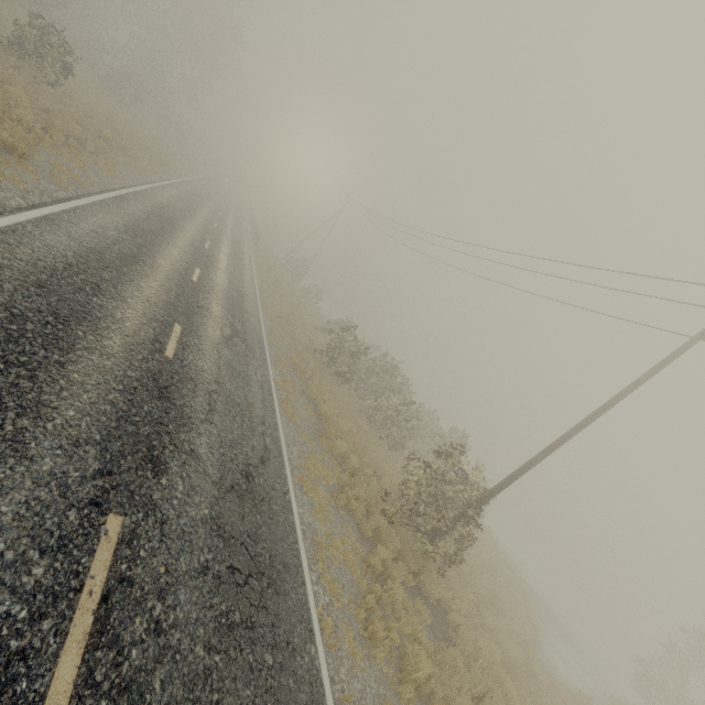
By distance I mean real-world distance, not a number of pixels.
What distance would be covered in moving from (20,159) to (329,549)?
12.7 m

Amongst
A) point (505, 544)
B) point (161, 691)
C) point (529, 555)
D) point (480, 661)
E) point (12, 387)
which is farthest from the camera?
point (529, 555)

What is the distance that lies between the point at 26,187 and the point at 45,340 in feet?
19.7

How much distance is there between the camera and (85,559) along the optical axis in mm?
3654

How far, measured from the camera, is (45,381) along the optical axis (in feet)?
15.8

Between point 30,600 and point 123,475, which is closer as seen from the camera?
point 30,600

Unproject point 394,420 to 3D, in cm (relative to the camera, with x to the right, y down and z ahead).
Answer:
(232, 371, 1928)

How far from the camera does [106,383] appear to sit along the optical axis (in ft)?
18.5

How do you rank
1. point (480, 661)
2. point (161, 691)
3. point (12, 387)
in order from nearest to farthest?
point (161, 691) < point (12, 387) < point (480, 661)

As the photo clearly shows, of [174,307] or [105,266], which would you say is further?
[174,307]

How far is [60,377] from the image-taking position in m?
5.04

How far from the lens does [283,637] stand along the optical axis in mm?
5012

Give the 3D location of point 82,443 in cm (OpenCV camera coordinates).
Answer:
(-350, 118, 457)

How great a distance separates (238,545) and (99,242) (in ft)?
27.2

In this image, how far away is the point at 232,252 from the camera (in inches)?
890

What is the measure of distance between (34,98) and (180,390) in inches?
582

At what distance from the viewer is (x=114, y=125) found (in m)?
19.8

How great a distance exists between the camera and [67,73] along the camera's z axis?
1600cm

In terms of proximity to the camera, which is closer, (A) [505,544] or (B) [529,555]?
(A) [505,544]
